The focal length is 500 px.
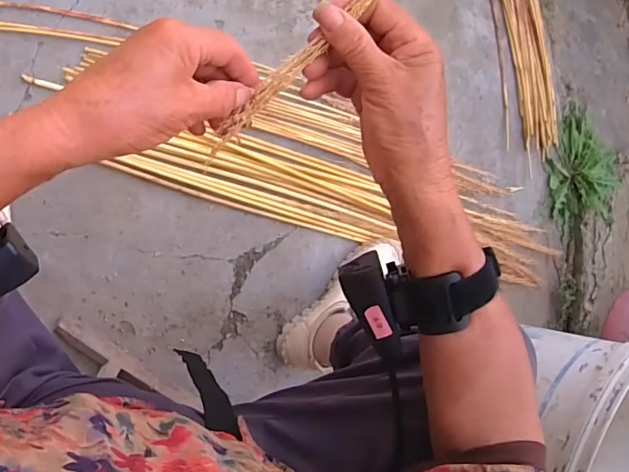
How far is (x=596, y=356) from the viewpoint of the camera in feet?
2.22

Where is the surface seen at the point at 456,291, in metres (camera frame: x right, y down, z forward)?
(0.087, 0.033, 0.291)

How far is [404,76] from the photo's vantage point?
264 mm

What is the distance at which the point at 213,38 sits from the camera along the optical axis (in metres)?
0.25

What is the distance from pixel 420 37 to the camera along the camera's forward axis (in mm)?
268

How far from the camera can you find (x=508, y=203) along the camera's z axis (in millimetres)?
953

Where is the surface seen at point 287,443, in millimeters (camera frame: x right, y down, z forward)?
(-12, 180, 414)

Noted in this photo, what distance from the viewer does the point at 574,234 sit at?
40.14 inches

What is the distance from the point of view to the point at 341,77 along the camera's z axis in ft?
1.01

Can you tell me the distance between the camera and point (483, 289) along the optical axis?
0.29 metres

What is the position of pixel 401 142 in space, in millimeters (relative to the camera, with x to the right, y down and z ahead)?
(50, -49, 270)

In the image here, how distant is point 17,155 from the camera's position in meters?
0.20
